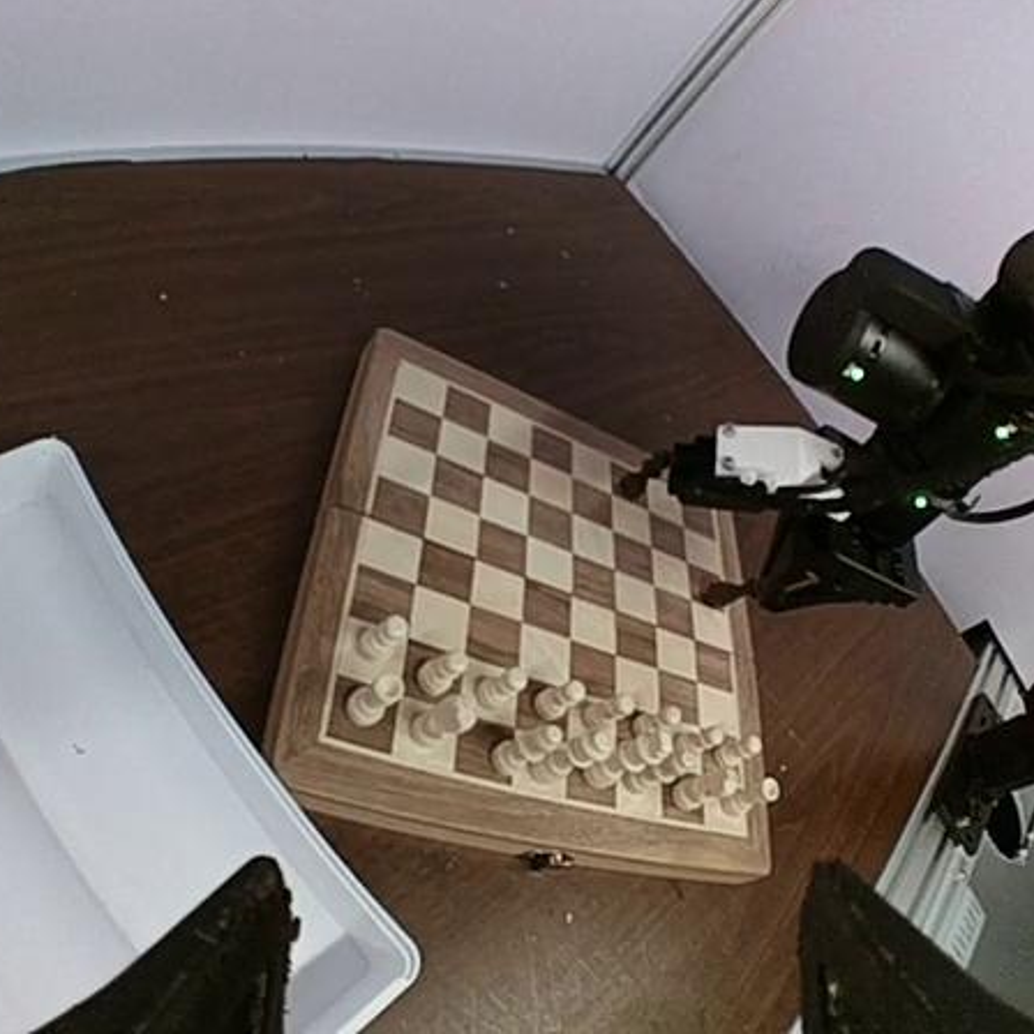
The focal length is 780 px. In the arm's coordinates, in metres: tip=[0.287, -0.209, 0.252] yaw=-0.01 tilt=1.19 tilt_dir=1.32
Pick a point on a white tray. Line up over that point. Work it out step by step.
White tray: at (28, 785)
Where the gripper would land: (228, 972)
Gap right in the picture ≈ -0.095 m
Gap up in the picture ≈ 0.052 m
Picture right, in the arm's axes = (cos(yaw), sin(yaw)) = (cos(-0.01), sin(-0.01)) = (1.000, -0.010)
Picture up, in the arm's axes = (-sin(yaw), cos(yaw)) = (0.010, 1.000)
Move = gap right * picture right + gap up * picture up = -0.095 * (1.000, -0.010) + 0.052 * (0.010, 1.000) = (-0.094, 0.053) m
Goal = tip + move = (0.287, -0.209) + (-0.094, 0.053) = (0.193, -0.156) m
Length of the move = sqrt((-0.094)^2 + 0.053^2) = 0.108 m
Already lined up (within 0.02 m)? 0.108 >= 0.02, so no
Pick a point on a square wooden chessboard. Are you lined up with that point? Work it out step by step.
Square wooden chessboard: at (476, 525)
Where the gripper would land: (228, 972)
Gap right in the picture ≈ 0.084 m
Gap up in the picture ≈ 0.243 m
Picture right, in the arm's axes = (cos(yaw), sin(yaw)) = (cos(-0.01), sin(-0.01)) = (1.000, -0.010)
Picture up, in the arm's axes = (-sin(yaw), cos(yaw)) = (0.010, 1.000)
Move = gap right * picture right + gap up * picture up = 0.084 * (1.000, -0.010) + 0.243 * (0.010, 1.000) = (0.086, 0.242) m
Goal = tip + move = (0.287, -0.209) + (0.086, 0.242) = (0.373, 0.033) m
Length of the move = sqrt(0.086^2 + 0.242^2) = 0.257 m
Lined up (within 0.02 m)? 0.257 >= 0.02, so no
